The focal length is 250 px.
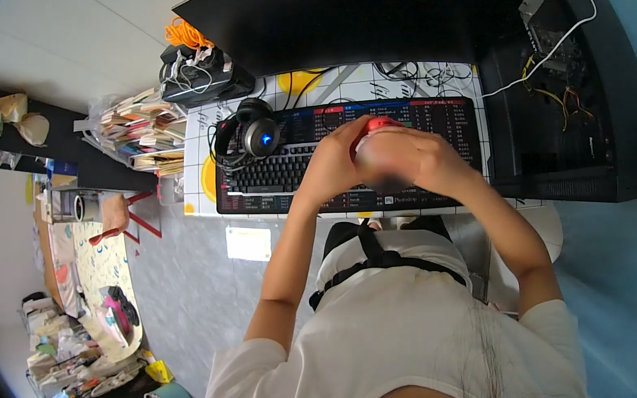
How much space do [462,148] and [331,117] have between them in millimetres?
357

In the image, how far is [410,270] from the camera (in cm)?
34.7

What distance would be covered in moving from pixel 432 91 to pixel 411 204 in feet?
0.993

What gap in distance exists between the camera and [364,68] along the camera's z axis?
0.616 m

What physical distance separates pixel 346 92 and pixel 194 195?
1.947ft

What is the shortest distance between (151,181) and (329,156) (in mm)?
2014

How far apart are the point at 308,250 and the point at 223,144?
18.52 inches

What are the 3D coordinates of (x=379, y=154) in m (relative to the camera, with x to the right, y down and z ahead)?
(0.076, -0.055, 0.305)

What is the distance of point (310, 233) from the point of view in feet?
1.169

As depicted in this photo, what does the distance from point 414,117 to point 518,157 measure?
28.2cm

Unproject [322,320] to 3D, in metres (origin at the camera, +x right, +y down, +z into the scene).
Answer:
(0.003, 0.138, 0.263)

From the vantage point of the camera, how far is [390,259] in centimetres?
37.7

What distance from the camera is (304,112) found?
0.654 meters

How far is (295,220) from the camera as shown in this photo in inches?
13.39

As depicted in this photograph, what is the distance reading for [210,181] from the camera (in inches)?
29.47

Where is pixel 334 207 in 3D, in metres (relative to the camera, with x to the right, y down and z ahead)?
(0.042, 0.021, 0.647)

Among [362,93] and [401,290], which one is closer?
[401,290]

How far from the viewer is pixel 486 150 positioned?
0.522 meters

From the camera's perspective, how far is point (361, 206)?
2.066 feet
